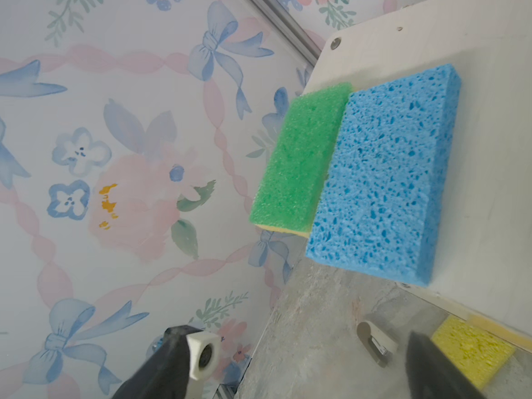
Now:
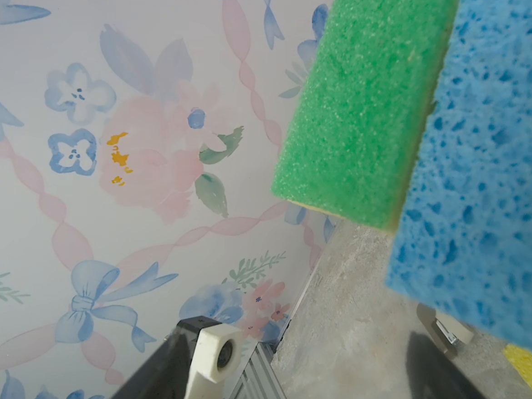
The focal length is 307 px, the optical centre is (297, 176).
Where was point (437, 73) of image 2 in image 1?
[328, 162]
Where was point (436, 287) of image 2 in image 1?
[323, 251]
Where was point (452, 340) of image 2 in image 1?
[382, 352]
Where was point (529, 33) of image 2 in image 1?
[358, 150]
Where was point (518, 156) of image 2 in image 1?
[351, 197]
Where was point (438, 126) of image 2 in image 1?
[327, 185]
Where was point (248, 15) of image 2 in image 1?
[223, 94]
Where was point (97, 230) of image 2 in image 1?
[80, 270]
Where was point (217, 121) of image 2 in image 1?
[194, 176]
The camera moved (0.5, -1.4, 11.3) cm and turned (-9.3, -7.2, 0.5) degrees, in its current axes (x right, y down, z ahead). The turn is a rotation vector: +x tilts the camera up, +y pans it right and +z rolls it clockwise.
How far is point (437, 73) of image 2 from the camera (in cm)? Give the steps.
In image 1: (328, 162)
Lens distortion: small, but non-square pixels can throw off triangulation
Estimated depth ~ 10.0 cm
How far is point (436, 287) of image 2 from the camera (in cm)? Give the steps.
In image 1: (323, 251)
Lens distortion: small, but non-square pixels can throw off triangulation
Estimated depth ~ 7.9 cm
